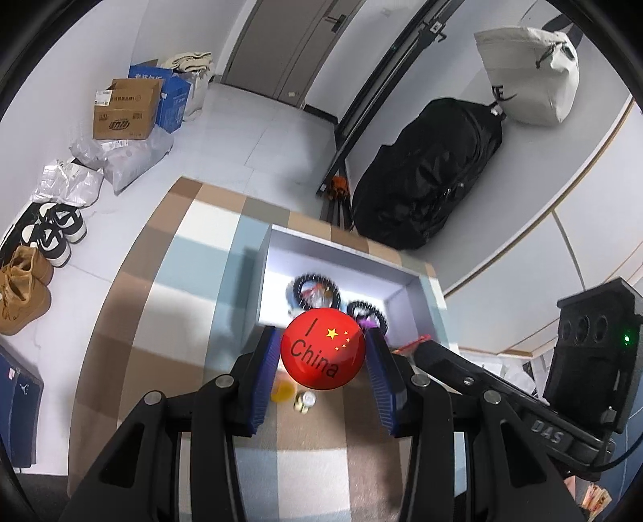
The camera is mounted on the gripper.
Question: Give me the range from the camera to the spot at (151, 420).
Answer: I'd say 2.1 in.

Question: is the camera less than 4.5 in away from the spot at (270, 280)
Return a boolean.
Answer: false

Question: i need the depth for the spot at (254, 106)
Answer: Approximately 63.0 in.

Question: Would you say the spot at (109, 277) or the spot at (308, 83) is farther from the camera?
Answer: My answer is the spot at (308, 83).

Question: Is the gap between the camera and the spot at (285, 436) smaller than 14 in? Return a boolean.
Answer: true

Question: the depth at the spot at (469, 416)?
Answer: The camera is 2.4 in from the spot at (469, 416).

